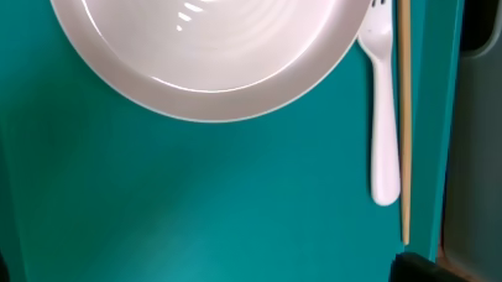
**Question:** Approach-axis distance from fingertips to the thin wooden stick located at <408, 196>, please.
**Answer:** For the fingertips to be even with the thin wooden stick located at <408, 196>, the arm must advance 16.4 centimetres.

**Question:** Estimate how much forward motion is left before the fingertips draw even with the white fork located at <375, 37>.
**Answer:** The forward distance from the fingertips along the tool axis to the white fork located at <375, 37> is 17.9 centimetres.

**Question:** In the wrist camera image, what side-to-side and up-down translation aligns the tool tip with the white fork located at <375, 37>?
**Answer:** To aim the arm at the white fork located at <375, 37>, jog it 11.1 centimetres to the right and 1.1 centimetres up.

**Question:** left or right of the jaws: the thin wooden stick located at <408, 196>
**Answer:** For alignment with the thin wooden stick located at <408, 196>, the direction of travel is right.

